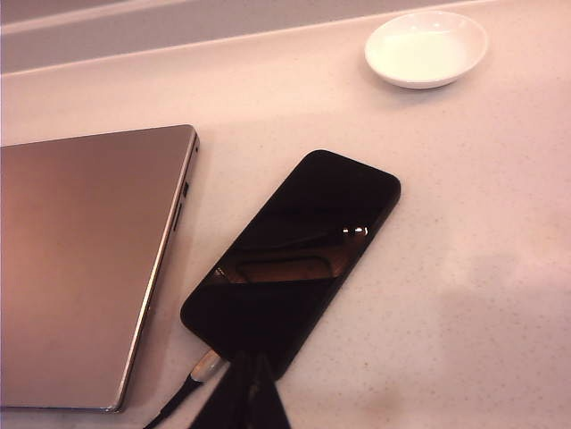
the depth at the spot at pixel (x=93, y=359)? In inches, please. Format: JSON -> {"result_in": 9.5}
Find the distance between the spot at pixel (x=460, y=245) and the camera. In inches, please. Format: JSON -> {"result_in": 10.2}
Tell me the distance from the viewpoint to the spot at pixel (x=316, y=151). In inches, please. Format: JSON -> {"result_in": 12.5}
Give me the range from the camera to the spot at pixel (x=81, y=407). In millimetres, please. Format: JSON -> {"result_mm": 226}
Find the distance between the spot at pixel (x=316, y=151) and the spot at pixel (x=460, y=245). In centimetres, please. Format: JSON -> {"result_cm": 12.6}
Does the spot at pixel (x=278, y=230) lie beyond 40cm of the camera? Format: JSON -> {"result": false}
